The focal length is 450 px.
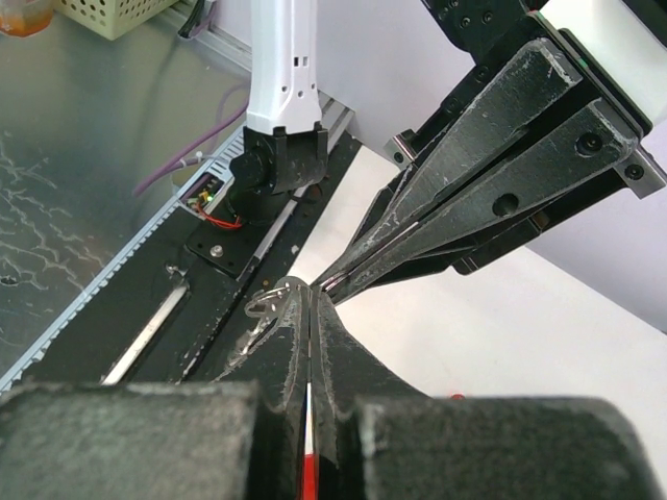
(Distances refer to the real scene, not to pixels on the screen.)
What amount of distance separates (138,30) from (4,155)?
0.311 m

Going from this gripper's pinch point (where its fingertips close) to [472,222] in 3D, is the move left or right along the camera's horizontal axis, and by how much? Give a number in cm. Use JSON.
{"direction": "right", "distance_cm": 6.0}

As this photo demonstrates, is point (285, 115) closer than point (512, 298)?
Yes

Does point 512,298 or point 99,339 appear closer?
point 99,339

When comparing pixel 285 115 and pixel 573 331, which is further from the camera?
pixel 573 331

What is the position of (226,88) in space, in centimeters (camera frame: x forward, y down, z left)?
(67.8, -24.8, 16.4)

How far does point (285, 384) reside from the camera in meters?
0.076

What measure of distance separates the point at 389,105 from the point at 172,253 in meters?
0.444

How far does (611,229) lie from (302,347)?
2.673 ft

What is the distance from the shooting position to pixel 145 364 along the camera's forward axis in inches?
16.33

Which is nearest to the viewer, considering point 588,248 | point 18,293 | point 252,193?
point 18,293

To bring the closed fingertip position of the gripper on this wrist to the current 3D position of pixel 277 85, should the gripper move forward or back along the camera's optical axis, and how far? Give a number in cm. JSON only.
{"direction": "forward", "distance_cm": 26.3}

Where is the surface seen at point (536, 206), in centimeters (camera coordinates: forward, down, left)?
(16.1, -1.5, -7.1)

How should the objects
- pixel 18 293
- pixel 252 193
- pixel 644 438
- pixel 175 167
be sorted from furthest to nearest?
1. pixel 644 438
2. pixel 175 167
3. pixel 252 193
4. pixel 18 293

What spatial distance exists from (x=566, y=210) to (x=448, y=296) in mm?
452

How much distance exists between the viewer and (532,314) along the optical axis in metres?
0.678

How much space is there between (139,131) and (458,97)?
487 mm

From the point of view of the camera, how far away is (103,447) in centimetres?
3.0

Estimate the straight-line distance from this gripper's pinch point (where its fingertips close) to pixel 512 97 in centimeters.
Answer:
9.7

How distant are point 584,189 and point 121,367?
0.392 m

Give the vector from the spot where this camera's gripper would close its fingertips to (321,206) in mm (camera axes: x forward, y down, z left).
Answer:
(477, -77, 9)

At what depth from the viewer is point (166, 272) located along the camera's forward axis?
471 millimetres

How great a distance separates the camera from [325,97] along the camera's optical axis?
2.515ft

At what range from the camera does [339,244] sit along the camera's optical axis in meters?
0.602

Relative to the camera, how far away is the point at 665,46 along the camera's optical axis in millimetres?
143

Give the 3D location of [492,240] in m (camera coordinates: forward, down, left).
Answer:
(0.204, -0.004, -0.071)

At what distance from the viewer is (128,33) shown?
0.652 metres
